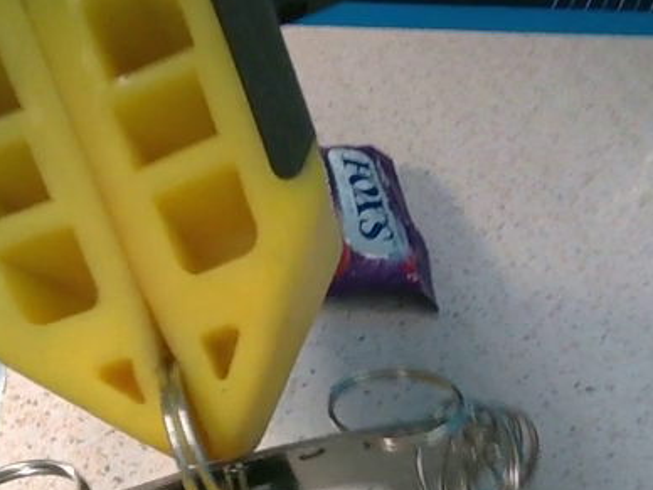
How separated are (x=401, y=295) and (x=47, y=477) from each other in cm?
20.9

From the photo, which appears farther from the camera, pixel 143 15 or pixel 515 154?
pixel 515 154

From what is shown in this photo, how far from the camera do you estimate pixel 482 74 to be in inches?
22.99

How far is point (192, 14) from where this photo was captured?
0.07m

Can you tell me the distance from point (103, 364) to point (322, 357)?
0.875 ft

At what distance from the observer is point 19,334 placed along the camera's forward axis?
7.6 centimetres

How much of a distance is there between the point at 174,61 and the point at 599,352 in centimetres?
34.8

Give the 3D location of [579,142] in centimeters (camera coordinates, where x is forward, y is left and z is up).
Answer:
(52.5, -19.0, 7.7)

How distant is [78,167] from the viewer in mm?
75

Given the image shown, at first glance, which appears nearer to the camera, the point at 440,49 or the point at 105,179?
the point at 105,179

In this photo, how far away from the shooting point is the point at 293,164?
7.7cm

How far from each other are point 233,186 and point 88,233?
1.8 centimetres

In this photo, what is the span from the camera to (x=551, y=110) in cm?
55.6

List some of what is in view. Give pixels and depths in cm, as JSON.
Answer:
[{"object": "purple snack packet", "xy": [377, 224], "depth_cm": 37.6}]

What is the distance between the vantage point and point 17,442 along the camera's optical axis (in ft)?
0.91

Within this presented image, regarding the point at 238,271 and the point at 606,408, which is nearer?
the point at 238,271

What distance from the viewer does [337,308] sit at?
36.6 cm

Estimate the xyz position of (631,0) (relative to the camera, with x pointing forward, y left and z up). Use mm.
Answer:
(741, -317, 253)
